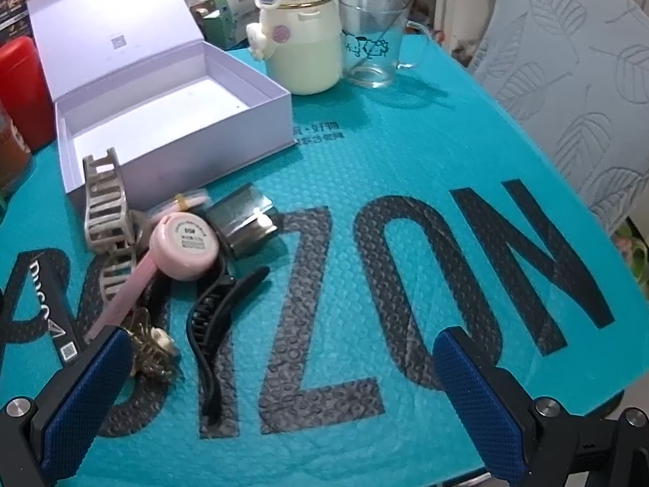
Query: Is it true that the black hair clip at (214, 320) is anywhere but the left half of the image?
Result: no
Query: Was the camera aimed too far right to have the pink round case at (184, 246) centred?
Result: yes
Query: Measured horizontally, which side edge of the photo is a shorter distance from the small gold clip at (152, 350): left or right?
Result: left
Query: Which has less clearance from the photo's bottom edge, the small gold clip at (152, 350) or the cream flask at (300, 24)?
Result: the small gold clip
